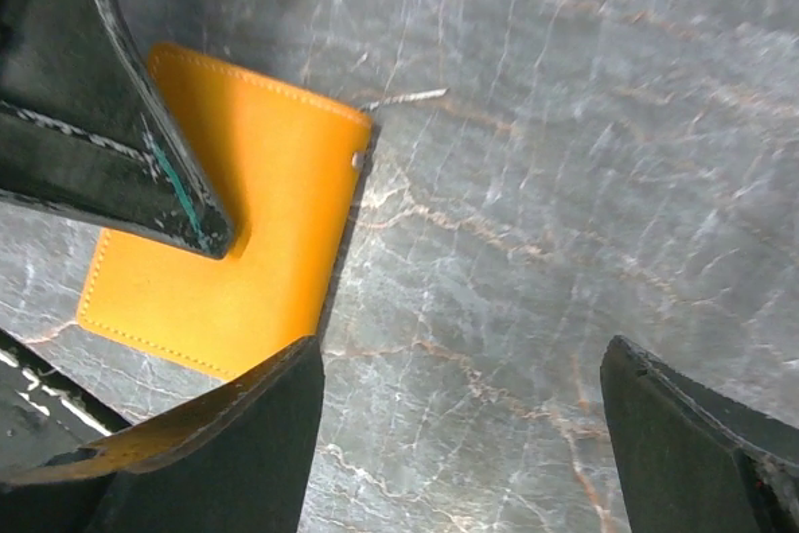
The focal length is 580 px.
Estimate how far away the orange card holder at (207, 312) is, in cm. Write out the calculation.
Real size ≈ 10.5 cm
Opposite edges: (184, 365), (266, 77)
Size in the image = √((266 − 184)² + (365 − 77)²) = 299 px
Distance from the camera = focal length × real size ÷ size in the image = 580 × 10.5 ÷ 299 = 20.4 cm
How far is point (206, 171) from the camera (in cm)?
20.0
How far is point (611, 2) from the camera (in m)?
0.204
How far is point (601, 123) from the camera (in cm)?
20.6
